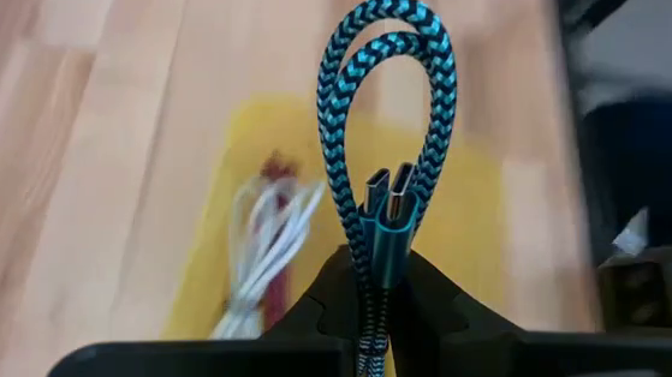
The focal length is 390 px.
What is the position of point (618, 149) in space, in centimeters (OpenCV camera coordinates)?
(21.4, -3.0, 29.5)

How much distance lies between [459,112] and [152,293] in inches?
8.81

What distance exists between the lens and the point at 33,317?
0.18 metres

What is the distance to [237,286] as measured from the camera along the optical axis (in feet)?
0.55

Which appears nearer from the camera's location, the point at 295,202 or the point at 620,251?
the point at 295,202

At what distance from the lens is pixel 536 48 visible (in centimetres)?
30.9

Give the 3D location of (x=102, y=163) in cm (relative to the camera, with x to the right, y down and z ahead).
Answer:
(-13.1, -1.4, 21.5)

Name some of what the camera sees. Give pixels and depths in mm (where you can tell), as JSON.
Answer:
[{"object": "teal braided USB-C cable", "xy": [441, 107]}, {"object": "yellow tray", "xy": [470, 215], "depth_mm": 247}, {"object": "white cable", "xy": [262, 245]}]

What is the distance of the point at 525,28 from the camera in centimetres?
31.4

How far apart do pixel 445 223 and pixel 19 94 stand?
261mm

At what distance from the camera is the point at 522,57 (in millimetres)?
303

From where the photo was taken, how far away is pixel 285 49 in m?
0.26

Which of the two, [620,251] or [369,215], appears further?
[620,251]

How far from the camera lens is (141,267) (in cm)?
20.1

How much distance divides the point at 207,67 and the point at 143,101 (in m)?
0.04

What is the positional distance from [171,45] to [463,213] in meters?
0.21

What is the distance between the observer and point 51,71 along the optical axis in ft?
0.75

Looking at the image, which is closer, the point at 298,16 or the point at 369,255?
the point at 369,255
